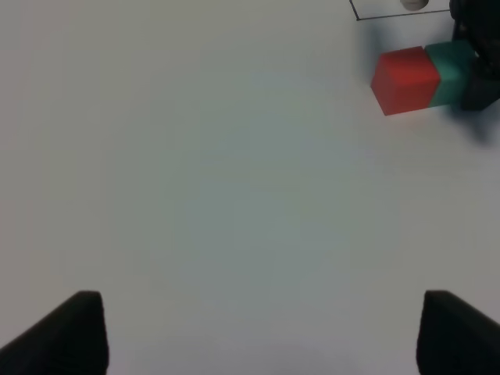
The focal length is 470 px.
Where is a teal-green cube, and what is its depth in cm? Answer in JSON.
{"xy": [450, 56], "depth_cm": 39.6}
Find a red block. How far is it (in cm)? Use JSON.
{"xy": [405, 82], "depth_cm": 39.0}
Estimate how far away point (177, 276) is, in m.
0.34
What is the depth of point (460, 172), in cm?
38.3
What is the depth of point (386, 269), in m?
0.34
